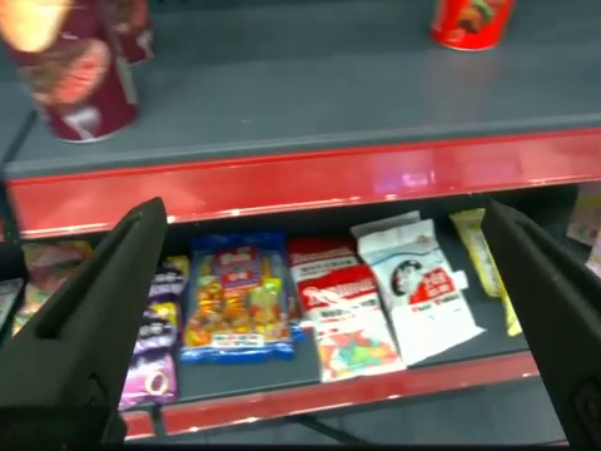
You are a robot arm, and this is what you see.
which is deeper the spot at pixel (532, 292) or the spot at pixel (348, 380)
the spot at pixel (348, 380)
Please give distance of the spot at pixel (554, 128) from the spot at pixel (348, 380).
43.1 centimeters
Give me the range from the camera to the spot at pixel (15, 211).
28.5 centimeters
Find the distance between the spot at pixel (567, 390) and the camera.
8.8 centimeters
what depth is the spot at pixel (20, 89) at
35.3 centimeters
